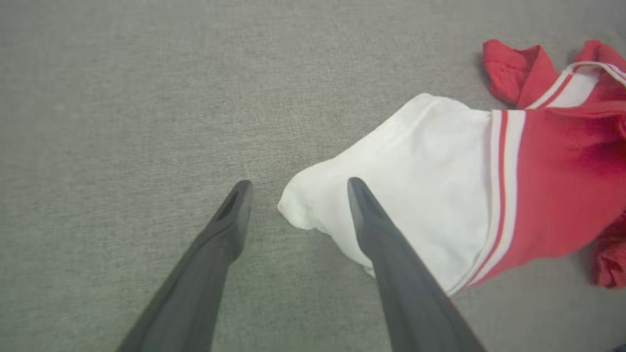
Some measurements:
Seen from the camera, the spot at pixel column 148, row 83 lies at a depth of 16.7 cm.
Seen from the camera, the spot at pixel column 499, row 140 lies at a depth of 13.7 cm.
Seen from the camera, the spot at pixel column 98, row 223 lies at a depth of 13.3 cm.
